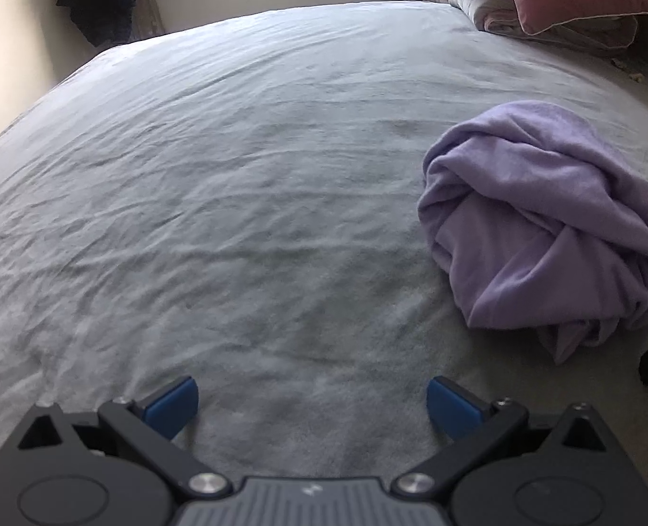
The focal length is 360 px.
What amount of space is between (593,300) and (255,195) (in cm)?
21.8

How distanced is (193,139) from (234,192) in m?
0.13

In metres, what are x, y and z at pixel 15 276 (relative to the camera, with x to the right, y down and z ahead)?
(-0.274, 0.004, 0.230)

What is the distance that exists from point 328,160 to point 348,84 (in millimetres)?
187

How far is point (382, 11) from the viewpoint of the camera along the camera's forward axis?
873mm

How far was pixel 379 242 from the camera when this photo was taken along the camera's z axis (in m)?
0.20

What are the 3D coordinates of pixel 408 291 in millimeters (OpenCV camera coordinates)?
(44, 14, 179)

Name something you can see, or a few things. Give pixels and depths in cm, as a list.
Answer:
- grey bed sheet (244, 198): 24.8 cm
- crumpled lilac garment (552, 225): 13.6 cm

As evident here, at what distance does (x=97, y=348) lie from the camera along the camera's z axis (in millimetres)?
171

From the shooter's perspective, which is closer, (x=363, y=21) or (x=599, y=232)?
(x=599, y=232)

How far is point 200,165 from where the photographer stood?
0.29m

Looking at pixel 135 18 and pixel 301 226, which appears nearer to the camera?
pixel 301 226

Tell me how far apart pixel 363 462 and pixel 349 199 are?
0.537 ft

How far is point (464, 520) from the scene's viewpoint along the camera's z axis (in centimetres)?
4.5

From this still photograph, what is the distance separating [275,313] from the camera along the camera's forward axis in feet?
0.58

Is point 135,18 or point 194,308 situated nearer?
point 194,308

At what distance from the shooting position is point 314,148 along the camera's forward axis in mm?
287

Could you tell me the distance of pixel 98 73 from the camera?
92.0cm
